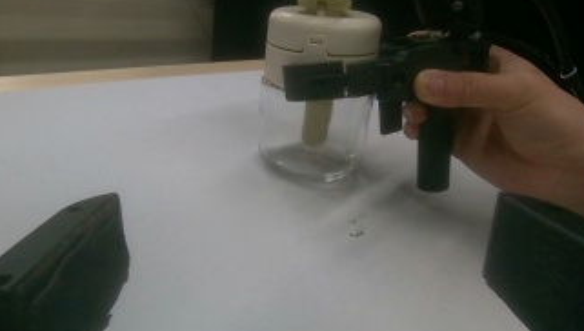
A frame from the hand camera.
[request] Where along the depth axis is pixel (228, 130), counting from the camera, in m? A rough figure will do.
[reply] Approx. 0.36 meters
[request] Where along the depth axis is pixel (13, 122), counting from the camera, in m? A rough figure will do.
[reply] Approx. 0.30 meters
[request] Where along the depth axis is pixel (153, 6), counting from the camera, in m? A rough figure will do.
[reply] Approx. 1.59 meters
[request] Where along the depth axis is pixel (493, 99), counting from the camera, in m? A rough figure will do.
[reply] Approx. 0.23 meters
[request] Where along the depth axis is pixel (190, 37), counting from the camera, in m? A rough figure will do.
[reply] Approx. 1.80 meters
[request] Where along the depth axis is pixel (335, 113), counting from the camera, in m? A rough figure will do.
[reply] Approx. 0.28 meters
